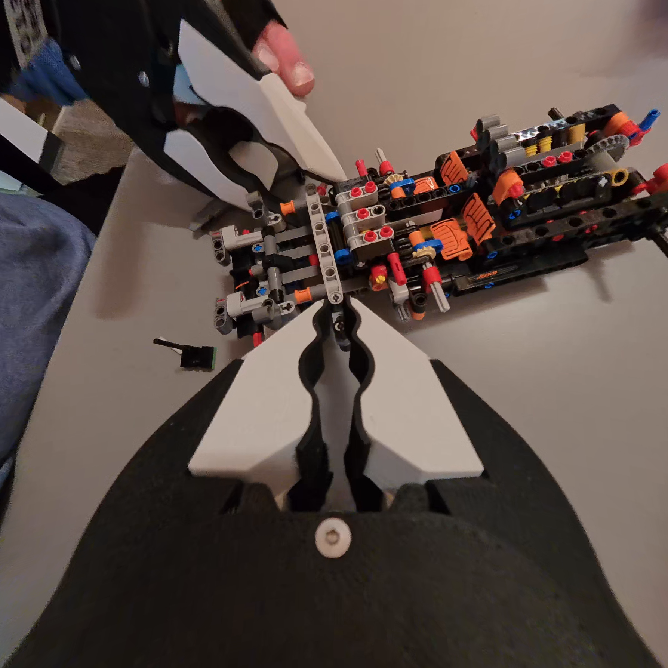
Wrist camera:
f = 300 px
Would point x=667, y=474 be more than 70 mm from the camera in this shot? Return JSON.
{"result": true}
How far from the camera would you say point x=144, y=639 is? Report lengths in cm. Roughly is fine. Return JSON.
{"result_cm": 4}
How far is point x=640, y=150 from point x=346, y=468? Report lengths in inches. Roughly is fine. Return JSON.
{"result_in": 10}
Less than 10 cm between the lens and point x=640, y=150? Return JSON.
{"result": false}
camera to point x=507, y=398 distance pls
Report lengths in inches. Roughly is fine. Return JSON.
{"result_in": 7}
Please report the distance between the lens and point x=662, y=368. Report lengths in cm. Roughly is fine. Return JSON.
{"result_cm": 16}
